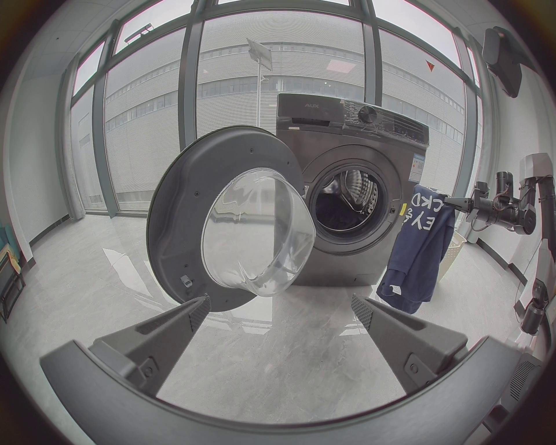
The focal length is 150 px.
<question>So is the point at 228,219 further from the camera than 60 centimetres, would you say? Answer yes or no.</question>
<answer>no</answer>
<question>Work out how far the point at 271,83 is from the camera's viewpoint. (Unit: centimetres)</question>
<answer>91.1</answer>
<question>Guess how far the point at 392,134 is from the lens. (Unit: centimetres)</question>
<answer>38.9</answer>
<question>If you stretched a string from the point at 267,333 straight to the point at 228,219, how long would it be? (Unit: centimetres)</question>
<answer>53.1</answer>
